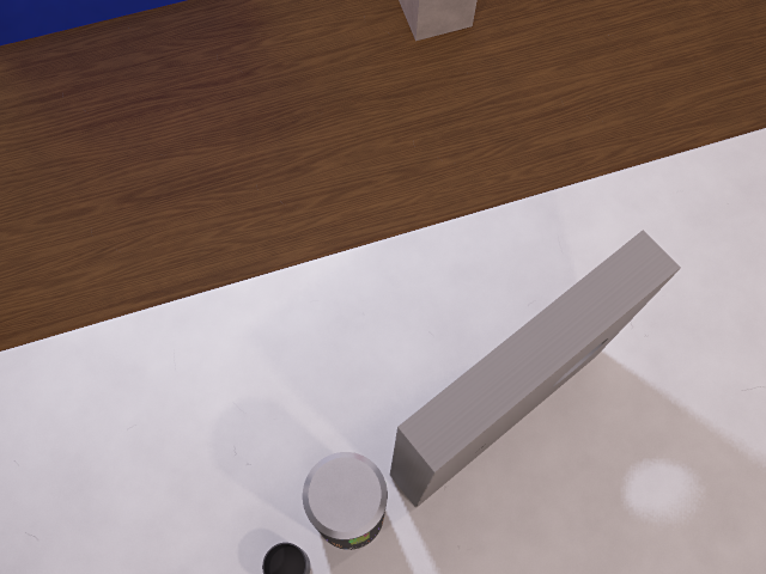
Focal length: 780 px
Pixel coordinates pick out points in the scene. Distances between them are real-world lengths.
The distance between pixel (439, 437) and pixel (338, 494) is 8.7 centimeters.
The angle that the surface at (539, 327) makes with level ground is 0 deg.
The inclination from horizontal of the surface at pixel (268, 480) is 0 deg.
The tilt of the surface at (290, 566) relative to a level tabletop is 0 deg.
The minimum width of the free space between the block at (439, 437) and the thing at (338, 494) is 1.6 centimeters.
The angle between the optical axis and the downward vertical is 21 deg.
